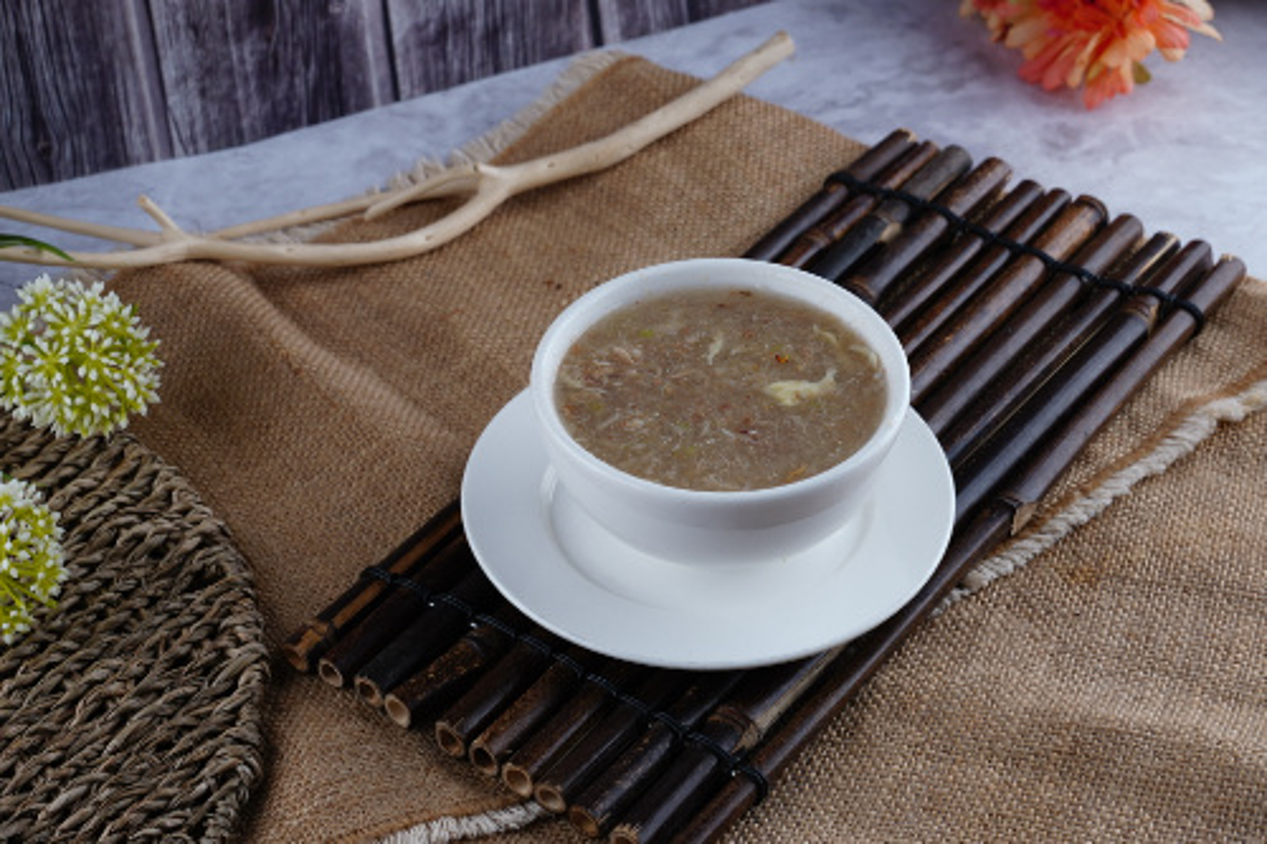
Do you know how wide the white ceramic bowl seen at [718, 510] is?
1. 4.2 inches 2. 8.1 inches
1
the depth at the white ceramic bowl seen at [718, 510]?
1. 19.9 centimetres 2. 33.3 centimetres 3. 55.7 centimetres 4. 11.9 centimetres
3
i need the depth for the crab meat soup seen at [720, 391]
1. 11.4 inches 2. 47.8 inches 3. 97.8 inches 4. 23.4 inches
4
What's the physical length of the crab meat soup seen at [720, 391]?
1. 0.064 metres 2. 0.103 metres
2
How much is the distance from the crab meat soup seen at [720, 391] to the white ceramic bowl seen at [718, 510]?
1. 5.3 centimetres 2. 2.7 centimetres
1
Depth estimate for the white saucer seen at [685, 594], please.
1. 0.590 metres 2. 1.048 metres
1
